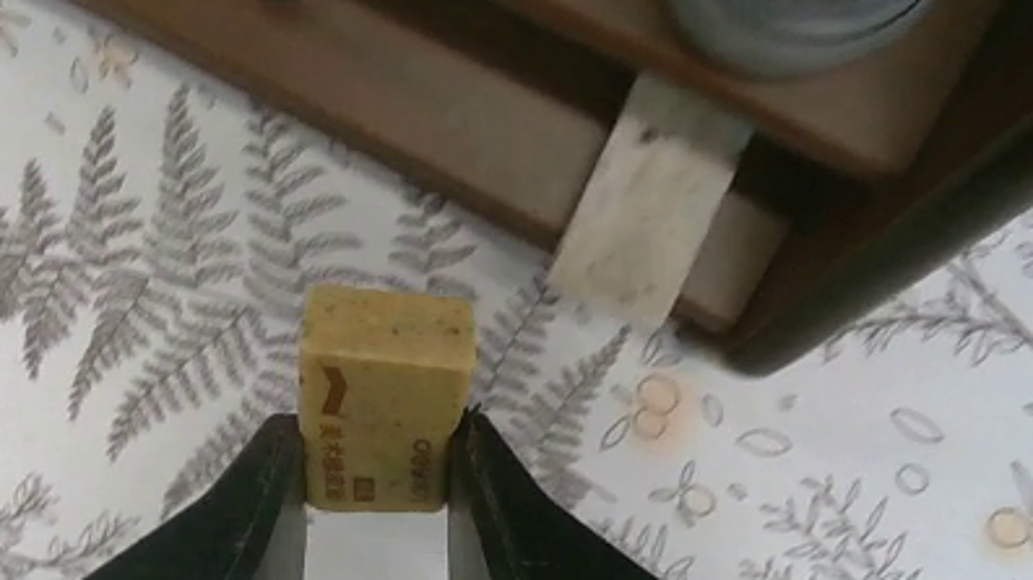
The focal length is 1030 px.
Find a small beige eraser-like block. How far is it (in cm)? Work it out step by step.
Position in the image: (383, 355)
Edge pixels: (301, 394), (462, 408)
Apparent span = sqrt((462 - 301)^2 + (408 - 394)^2) = 162 px
Physical span ≈ 2.0 cm
Distance = focal length * physical span / apparent span = 1030 * 2.0 / 162 = 12.7 cm
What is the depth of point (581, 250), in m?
0.164
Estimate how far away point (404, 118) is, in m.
0.178
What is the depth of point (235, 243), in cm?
22.5
